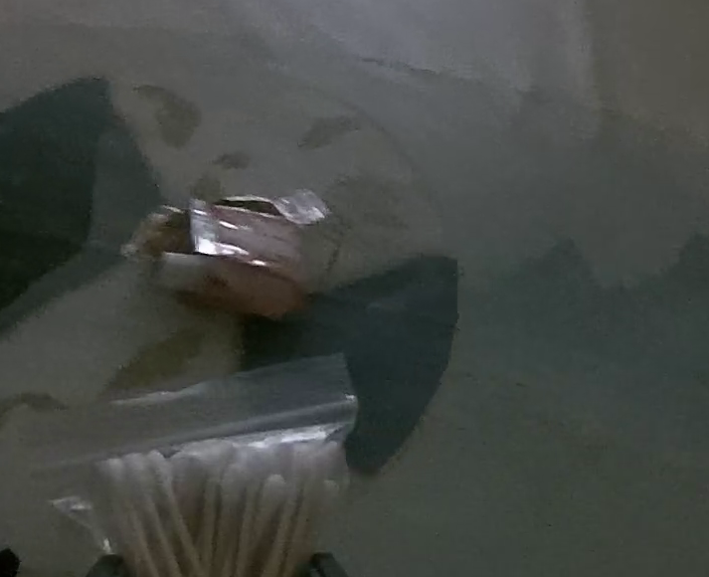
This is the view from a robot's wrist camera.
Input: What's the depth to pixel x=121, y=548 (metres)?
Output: About 0.123 metres
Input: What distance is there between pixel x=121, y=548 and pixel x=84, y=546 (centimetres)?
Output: About 9.8 centimetres
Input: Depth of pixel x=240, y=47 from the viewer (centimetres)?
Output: About 36.0 centimetres
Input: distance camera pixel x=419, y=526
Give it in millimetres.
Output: About 220 millimetres
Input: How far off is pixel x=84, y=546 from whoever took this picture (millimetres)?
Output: About 206 millimetres
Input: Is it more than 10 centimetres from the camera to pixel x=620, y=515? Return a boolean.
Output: True
